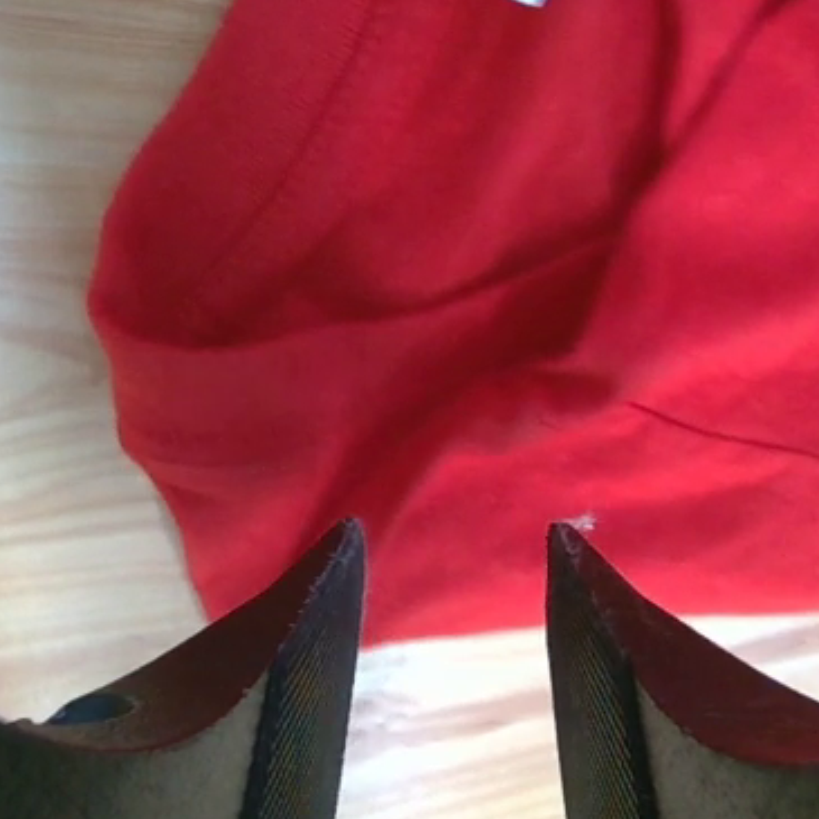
The lateral move that lines the hand up with the red cloth at (746, 252) is 2 in to the right.
Along the tool axis, the red cloth at (746, 252) sits beyond the tool tip by 2 in.
